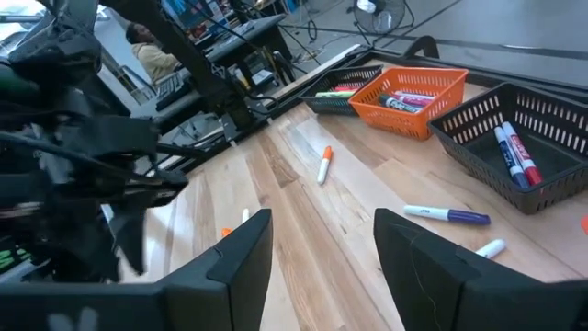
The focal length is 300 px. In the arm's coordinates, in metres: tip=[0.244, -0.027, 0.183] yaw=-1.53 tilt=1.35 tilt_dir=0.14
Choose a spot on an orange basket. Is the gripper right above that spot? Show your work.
Orange basket: at (434, 84)
Spot straight below the gripper: below the image
Error right in the image ≈ 0.157 m
Error up in the image ≈ 0.382 m
Image right, in the arm's axes = (cos(yaw), sin(yaw)) = (cos(-1.53), sin(-1.53)) = (0.041, -0.999)
Image up, in the arm's axes = (-sin(yaw), cos(yaw)) = (0.999, 0.041)
Move = error right × image right + error up × image up = 0.157 × (0.041, -0.999) + 0.382 × (0.999, 0.041) = (0.388, -0.141) m
Goal = tip + move = (0.244, -0.027) + (0.388, -0.141) = (0.632, -0.168) m
Distance to move = √(0.388² + (-0.141)²) = 0.413 m
Lined up (within 0.02 m)? 0.413 ≥ 0.02, so no
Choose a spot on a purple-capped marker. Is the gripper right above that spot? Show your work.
Purple-capped marker: at (450, 215)
Spot straight below the gripper: below the image
Error right in the image ≈ 0.081 m
Error up in the image ≈ 0.146 m
Image right, in the arm's axes = (cos(yaw), sin(yaw)) = (cos(-1.53), sin(-1.53)) = (0.041, -0.999)
Image up, in the arm's axes = (-sin(yaw), cos(yaw)) = (0.999, 0.041)
Move = error right × image right + error up × image up = 0.081 × (0.041, -0.999) + 0.146 × (0.999, 0.041) = (0.149, -0.075) m
Goal = tip + move = (0.244, -0.027) + (0.149, -0.075) = (0.393, -0.102) m
Distance to move = √(0.149² + (-0.075)²) = 0.167 m
Lined up (within 0.02 m)? 0.167 ≥ 0.02, so no
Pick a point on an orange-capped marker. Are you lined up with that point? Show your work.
Orange-capped marker: at (327, 154)
Spot straight below the gripper: below the image
Error right in the image ≈ -0.039 m
Error up in the image ≈ 0.345 m
Image right, in the arm's axes = (cos(yaw), sin(yaw)) = (cos(-1.53), sin(-1.53)) = (0.041, -0.999)
Image up, in the arm's axes = (-sin(yaw), cos(yaw)) = (0.999, 0.041)
Move = error right × image right + error up × image up = -0.039 × (0.041, -0.999) + 0.345 × (0.999, 0.041) = (0.343, 0.053) m
Goal = tip + move = (0.244, -0.027) + (0.343, 0.053) = (0.587, 0.026) m
Distance to move = √(0.343² + 0.053²) = 0.347 m
Lined up (within 0.02 m)? 0.347 ≥ 0.02, so no
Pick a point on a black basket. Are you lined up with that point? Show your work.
Black basket: at (548, 118)
Spot straight below the gripper: below the image
Error right in the image ≈ 0.215 m
Error up in the image ≈ 0.214 m
Image right, in the arm's axes = (cos(yaw), sin(yaw)) = (cos(-1.53), sin(-1.53)) = (0.041, -0.999)
Image up, in the arm's axes = (-sin(yaw), cos(yaw)) = (0.999, 0.041)
Move = error right × image right + error up × image up = 0.215 × (0.041, -0.999) + 0.214 × (0.999, 0.041) = (0.223, -0.206) m
Goal = tip + move = (0.244, -0.027) + (0.223, -0.206) = (0.467, -0.233) m
Distance to move = √(0.223² + (-0.206)²) = 0.304 m
Lined up (within 0.02 m)? 0.304 ≥ 0.02, so no
